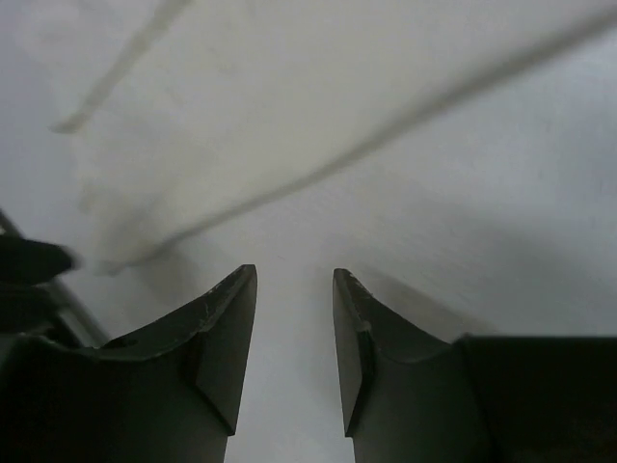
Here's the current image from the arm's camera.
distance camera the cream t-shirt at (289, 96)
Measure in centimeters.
21.9 cm

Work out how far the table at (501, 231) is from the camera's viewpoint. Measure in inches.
6.3 in

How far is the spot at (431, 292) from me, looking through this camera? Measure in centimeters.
18.3 cm

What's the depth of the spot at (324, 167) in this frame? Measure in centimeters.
21.1 cm

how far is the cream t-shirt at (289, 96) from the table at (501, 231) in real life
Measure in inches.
5.4 in

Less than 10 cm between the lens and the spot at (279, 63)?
No

